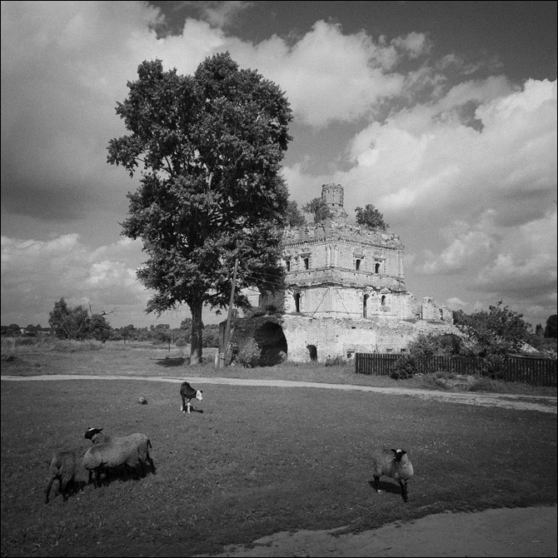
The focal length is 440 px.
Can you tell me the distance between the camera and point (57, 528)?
221 inches

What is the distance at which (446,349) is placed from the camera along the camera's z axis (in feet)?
90.6

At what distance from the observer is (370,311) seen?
41.0 m

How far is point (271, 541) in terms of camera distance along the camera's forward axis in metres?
5.74

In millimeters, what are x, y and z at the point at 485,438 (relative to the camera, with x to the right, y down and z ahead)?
(3918, 3031, 8305)

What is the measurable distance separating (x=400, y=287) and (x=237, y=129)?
23.8 metres

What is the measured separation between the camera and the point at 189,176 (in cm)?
2816

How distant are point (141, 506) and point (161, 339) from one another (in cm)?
6457

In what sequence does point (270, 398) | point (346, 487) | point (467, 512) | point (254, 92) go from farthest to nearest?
point (254, 92)
point (270, 398)
point (346, 487)
point (467, 512)

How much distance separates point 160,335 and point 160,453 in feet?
212

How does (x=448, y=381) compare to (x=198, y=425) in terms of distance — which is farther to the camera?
(x=448, y=381)

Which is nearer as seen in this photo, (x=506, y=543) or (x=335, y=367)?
(x=506, y=543)

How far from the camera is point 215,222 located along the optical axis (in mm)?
30891

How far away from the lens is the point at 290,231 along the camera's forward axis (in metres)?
43.0

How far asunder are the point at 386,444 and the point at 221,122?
2299 centimetres

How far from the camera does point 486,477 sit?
20.8 feet

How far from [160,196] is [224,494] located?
82.7 ft

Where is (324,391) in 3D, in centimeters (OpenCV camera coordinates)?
(193, 481, 1861)

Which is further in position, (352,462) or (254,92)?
(254,92)

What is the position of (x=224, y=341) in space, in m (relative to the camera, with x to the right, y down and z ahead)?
(-4.06, 4.62, 32.50)

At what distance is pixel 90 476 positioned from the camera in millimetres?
6832

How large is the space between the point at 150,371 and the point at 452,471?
22.4 metres

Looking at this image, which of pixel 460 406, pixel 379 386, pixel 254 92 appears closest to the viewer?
pixel 460 406
